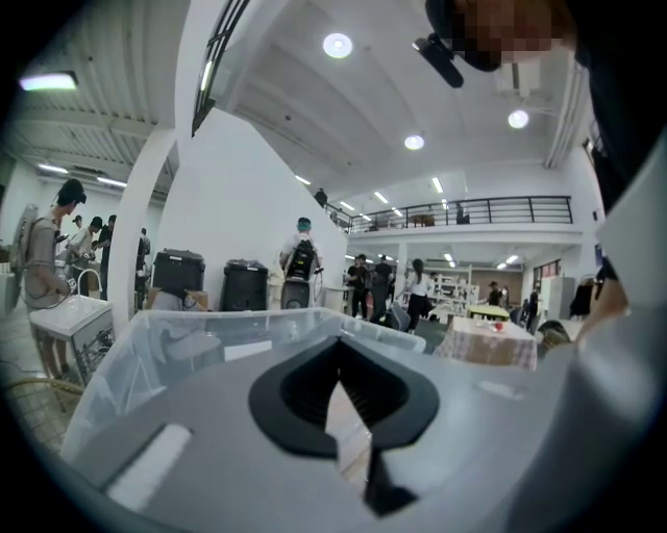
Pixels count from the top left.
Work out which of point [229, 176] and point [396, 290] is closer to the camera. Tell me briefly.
In the comparison between point [229, 176] and point [396, 290], the closer to the camera is point [229, 176].
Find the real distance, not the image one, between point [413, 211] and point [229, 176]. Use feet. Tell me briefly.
The distance separating point [413, 211] and point [229, 176] is roughly 20.1 ft.
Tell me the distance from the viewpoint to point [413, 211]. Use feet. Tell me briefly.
Along the camera's viewing axis, point [413, 211] is 19.0 ft out.
